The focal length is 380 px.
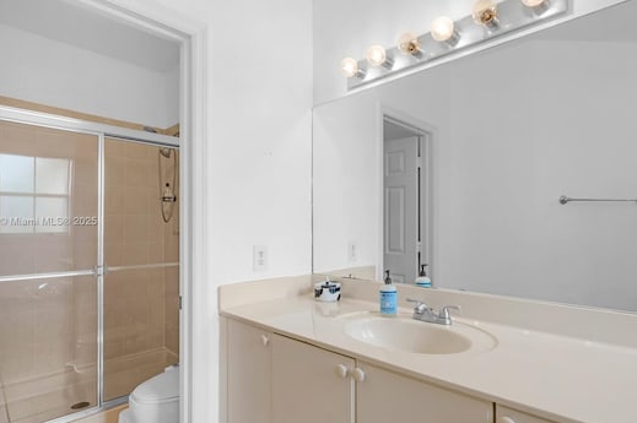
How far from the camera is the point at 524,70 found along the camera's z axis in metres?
1.28

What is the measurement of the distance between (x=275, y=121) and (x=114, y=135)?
1.52m

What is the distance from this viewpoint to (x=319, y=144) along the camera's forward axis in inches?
77.3

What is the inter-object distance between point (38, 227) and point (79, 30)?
124cm

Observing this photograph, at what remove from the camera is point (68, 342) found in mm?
2532

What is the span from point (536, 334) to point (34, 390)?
9.11 feet

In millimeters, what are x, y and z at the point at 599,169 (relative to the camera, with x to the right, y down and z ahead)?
(871, -128, 1140)

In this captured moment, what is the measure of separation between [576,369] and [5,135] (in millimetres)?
2955

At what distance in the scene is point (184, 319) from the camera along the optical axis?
153cm

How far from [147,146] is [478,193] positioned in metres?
2.45

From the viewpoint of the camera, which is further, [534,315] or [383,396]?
[534,315]

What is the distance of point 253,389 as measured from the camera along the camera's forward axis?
1.41 m

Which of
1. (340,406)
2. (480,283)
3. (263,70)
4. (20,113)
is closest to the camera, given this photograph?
(340,406)

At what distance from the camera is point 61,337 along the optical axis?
8.24 feet

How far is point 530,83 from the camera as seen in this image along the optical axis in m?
1.28

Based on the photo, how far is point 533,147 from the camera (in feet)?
4.18

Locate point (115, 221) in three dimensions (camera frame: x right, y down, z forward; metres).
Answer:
(-1.45, 0.07, 2.77)

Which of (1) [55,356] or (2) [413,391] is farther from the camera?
(1) [55,356]

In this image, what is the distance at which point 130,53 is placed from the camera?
8.79ft

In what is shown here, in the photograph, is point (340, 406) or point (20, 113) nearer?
point (340, 406)

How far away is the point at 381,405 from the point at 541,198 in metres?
0.86

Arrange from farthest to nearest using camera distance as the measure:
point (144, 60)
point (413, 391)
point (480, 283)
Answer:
point (144, 60), point (480, 283), point (413, 391)

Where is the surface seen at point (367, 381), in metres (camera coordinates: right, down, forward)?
(0.14, 0.47, 1.03)
